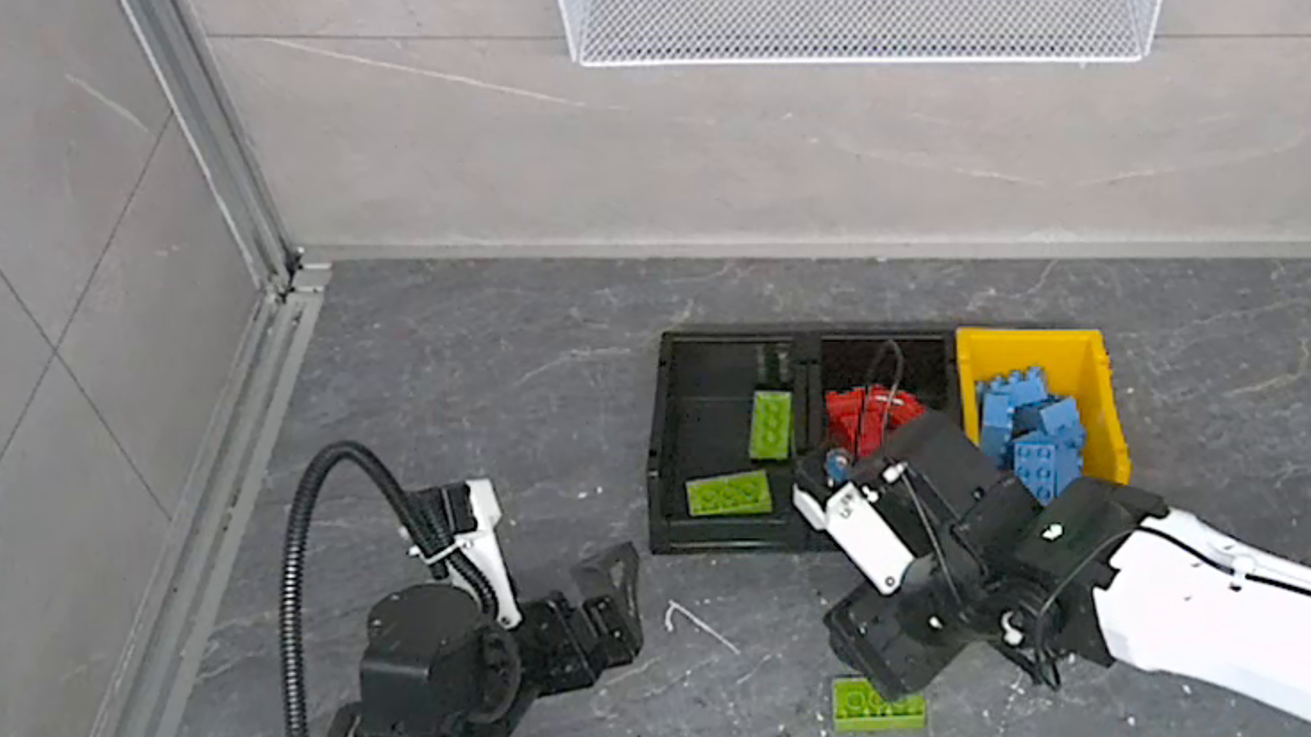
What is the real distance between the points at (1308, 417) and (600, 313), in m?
0.63
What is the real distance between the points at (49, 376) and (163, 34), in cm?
29.7
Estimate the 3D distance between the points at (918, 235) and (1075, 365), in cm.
24.7
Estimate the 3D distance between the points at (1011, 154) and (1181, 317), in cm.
21.5
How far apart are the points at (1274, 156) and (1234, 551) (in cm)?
69.9
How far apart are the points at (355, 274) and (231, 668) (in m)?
0.40
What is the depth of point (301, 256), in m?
1.26
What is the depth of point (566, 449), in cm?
109.6
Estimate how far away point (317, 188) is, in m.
1.21
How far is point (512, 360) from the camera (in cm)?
115.6
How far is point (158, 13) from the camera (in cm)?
102.8
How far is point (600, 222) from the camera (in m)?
1.25
